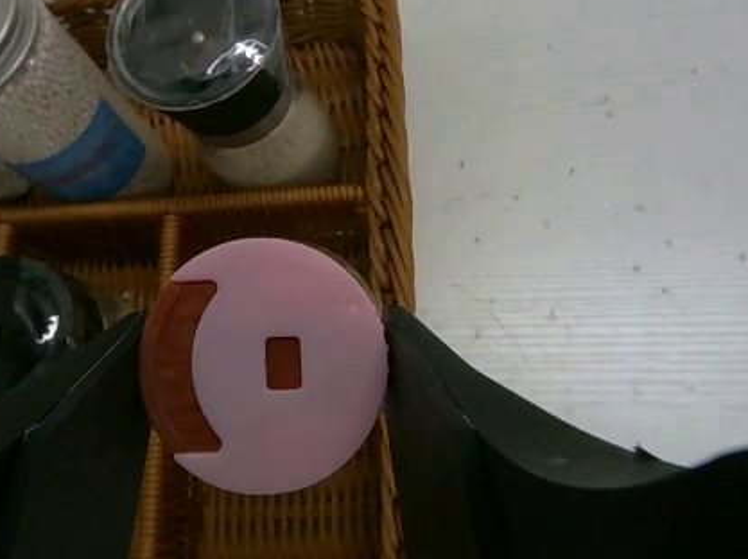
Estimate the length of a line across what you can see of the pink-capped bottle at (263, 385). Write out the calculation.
Actual size ≈ 4.6 cm
Endpoints: (263, 239), (263, 493)
Size in the image = 493 − 239 = 254 px
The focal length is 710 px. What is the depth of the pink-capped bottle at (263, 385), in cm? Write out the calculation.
Distance from the camera = focal length × actual size ÷ size in the image = 710 × 4.6 ÷ 254 = 12.9 cm
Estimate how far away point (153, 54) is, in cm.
24.1
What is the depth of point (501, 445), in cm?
7.5
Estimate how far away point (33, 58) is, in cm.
25.1
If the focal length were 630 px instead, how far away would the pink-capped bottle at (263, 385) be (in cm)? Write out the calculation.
Distance from the camera = focal length × actual size ÷ size in the image = 630 × 4.6 ÷ 254 = 11.4 cm
